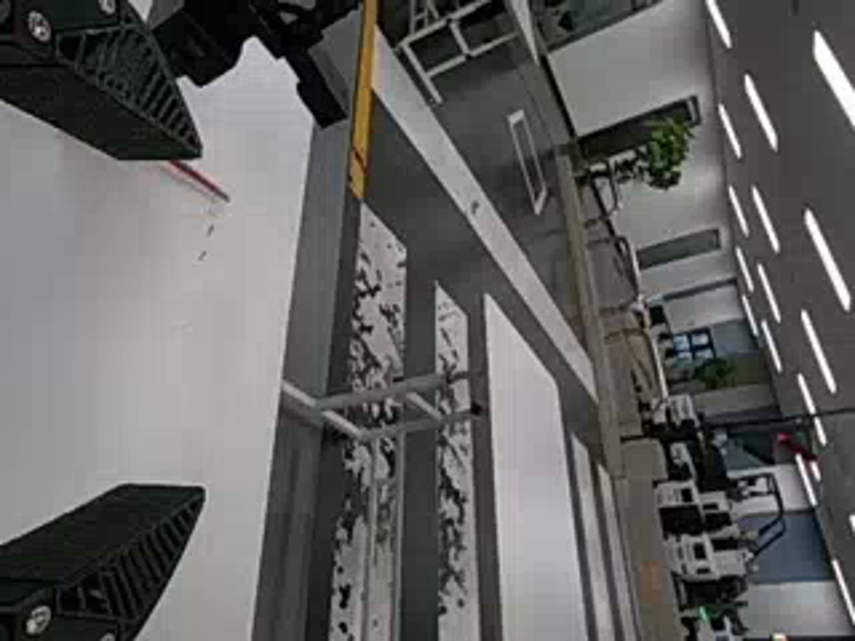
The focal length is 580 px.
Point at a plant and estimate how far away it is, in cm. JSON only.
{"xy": [647, 166], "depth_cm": 839.8}
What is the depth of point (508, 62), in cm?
690.0
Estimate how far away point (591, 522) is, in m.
4.939
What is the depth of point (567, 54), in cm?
830.5
